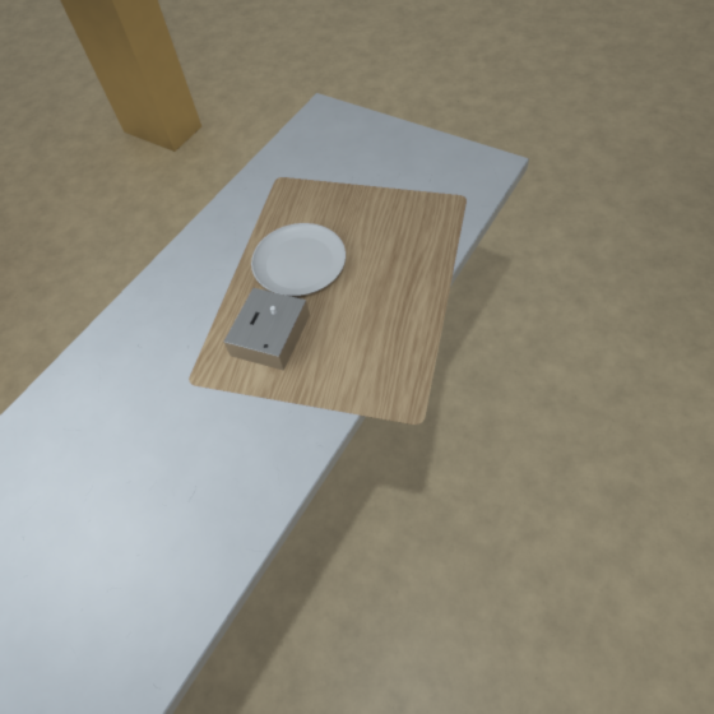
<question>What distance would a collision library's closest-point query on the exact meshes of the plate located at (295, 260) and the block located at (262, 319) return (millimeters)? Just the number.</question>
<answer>19</answer>
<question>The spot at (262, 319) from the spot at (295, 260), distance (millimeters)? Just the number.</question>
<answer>166</answer>
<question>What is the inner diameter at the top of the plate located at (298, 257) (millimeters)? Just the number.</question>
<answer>163</answer>
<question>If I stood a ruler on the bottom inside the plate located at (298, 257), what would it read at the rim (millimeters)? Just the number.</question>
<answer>12</answer>
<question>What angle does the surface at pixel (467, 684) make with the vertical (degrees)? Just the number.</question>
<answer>90</answer>
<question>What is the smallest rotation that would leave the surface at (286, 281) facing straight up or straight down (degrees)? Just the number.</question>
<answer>2</answer>
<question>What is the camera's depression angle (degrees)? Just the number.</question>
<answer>58</answer>
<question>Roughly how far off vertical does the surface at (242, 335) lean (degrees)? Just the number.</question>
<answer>90</answer>
